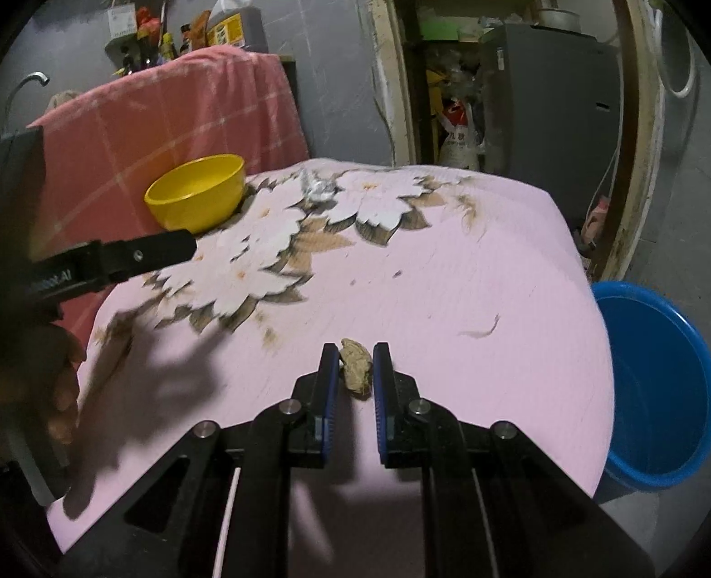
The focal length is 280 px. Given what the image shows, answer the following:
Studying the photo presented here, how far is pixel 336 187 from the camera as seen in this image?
10.70 inches

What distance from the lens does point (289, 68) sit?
52.2cm

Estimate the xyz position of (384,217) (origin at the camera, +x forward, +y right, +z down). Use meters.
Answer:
(0.227, 0.024, -0.060)

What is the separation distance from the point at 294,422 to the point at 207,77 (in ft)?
1.58

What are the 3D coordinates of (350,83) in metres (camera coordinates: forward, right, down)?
(0.530, -0.010, -0.485)

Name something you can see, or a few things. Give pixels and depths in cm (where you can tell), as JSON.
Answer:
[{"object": "blue bucket", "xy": [663, 386]}, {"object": "brown crumpled wad", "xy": [356, 368], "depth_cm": 12.1}]

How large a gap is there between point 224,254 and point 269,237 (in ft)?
0.16

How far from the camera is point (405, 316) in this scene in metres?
0.15

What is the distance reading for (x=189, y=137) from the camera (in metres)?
0.32

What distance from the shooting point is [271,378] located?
0.14 meters

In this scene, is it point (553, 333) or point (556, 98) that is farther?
point (556, 98)

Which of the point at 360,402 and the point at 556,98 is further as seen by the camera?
the point at 556,98

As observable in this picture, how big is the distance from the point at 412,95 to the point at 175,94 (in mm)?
563

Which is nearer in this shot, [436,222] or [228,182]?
[436,222]

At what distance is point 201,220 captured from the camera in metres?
0.28

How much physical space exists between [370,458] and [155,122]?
0.43 m

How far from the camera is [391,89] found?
52.2 centimetres

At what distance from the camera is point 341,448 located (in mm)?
104
